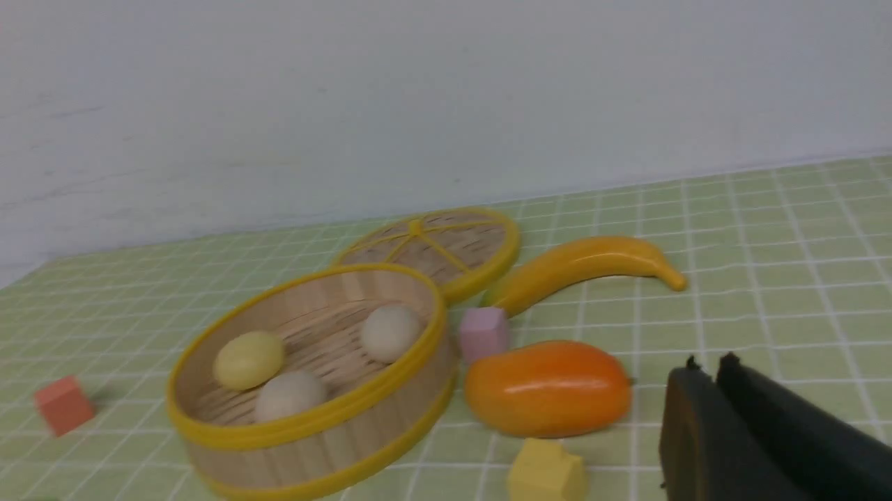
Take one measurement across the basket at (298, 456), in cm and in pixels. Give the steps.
Actual size ≈ 20.9 cm
Opposite edges: (186, 449), (446, 319)
Size in pixels = √((446 − 186)² + (449 − 319)²) = 291 px
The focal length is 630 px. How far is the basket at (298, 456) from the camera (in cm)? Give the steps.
Distance = focal length × actual size / size in pixels = 630 × 20.9 / 291 = 45.2 cm
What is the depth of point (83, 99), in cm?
89.8
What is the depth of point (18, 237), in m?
1.07
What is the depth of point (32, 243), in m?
1.07
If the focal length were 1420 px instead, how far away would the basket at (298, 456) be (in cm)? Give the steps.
Distance = focal length × actual size / size in pixels = 1420 × 20.9 / 291 = 102.0 cm
